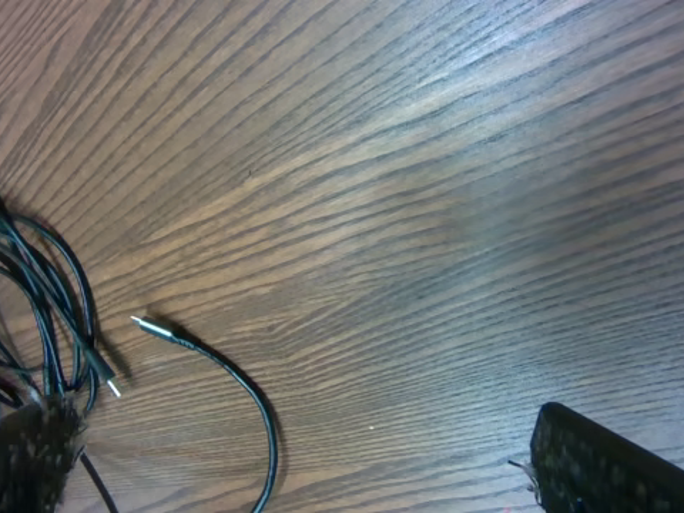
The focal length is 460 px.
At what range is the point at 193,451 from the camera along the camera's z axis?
30.2 centimetres

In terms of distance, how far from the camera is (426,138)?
187 mm

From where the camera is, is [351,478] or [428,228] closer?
[428,228]

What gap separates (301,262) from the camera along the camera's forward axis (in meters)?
0.226

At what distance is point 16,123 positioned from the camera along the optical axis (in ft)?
0.900

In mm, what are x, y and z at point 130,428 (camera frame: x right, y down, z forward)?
(-152, 123, 321)

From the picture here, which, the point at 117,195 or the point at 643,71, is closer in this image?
the point at 643,71

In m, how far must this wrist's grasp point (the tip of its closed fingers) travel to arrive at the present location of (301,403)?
0.166

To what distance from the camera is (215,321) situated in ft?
0.850

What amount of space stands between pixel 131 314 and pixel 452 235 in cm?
20.5

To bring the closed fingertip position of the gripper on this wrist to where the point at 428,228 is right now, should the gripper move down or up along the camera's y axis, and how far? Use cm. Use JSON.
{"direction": "up", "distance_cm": 4.6}

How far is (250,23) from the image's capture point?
7.87 inches

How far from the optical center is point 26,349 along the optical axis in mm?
343

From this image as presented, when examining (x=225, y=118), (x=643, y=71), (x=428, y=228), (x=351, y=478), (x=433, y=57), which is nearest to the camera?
(x=643, y=71)

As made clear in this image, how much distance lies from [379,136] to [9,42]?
0.769 ft

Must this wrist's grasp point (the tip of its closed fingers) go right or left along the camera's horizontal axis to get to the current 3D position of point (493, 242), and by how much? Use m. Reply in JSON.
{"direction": "right", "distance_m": 0.067}

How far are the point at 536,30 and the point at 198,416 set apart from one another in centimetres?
27.1

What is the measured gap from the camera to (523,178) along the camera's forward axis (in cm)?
17.9

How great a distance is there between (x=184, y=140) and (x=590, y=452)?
215mm

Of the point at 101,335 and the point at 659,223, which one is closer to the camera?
the point at 659,223

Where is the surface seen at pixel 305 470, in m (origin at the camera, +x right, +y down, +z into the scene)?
(-0.021, 0.125, 0.267)

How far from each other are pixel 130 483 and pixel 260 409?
16.5 centimetres

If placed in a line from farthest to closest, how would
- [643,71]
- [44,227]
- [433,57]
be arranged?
[44,227] → [433,57] → [643,71]

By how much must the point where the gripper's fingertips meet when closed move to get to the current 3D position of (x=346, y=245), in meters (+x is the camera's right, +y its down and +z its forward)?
(0.009, -0.039, 0.120)

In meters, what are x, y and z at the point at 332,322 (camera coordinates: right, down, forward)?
(-0.005, 0.033, 0.230)

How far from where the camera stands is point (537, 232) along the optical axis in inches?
7.18

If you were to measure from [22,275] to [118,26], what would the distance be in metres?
0.197
